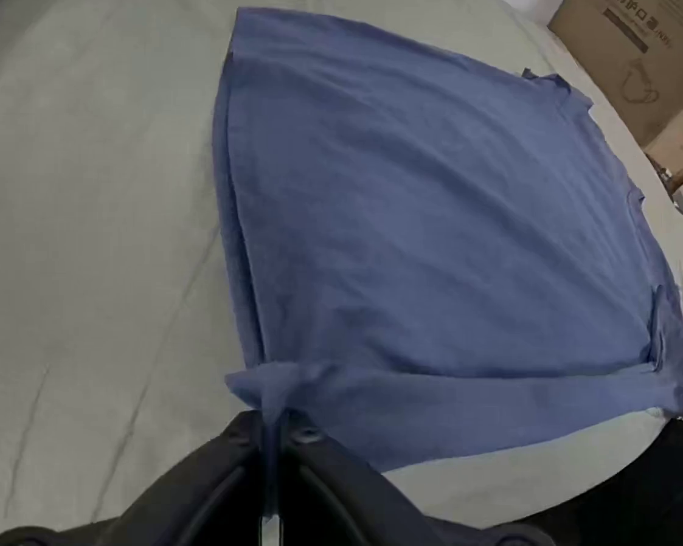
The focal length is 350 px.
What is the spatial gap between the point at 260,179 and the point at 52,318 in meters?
0.163

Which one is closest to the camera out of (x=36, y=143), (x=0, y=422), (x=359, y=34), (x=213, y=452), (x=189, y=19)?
(x=213, y=452)

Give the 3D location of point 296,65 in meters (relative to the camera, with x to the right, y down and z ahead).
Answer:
(-0.035, -0.196, 0.288)

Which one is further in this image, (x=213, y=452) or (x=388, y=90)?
(x=388, y=90)

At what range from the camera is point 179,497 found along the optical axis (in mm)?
58

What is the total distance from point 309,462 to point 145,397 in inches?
4.68

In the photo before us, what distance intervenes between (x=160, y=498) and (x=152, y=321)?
0.131 meters

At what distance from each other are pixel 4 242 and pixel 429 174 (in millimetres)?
330

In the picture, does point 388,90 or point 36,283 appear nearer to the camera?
point 36,283

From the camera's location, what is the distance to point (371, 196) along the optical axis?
0.257 metres

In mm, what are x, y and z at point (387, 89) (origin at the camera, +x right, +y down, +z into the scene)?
(53, -181, 314)

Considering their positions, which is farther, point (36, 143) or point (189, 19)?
point (189, 19)

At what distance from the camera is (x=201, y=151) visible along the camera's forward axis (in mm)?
223

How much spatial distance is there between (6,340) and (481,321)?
325 mm

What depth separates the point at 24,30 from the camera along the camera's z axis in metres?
0.231

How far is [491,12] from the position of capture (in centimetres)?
66.1

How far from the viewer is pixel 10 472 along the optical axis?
4.06 inches

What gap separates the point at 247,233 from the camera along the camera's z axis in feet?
0.690

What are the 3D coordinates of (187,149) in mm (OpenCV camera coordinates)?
(-107, -90, 220)

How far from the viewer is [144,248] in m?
0.182

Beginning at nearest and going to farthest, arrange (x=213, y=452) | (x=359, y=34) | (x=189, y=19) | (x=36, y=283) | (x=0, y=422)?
(x=213, y=452) < (x=0, y=422) < (x=36, y=283) < (x=189, y=19) < (x=359, y=34)

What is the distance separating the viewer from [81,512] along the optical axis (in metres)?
0.113

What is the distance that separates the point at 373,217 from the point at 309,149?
72 mm
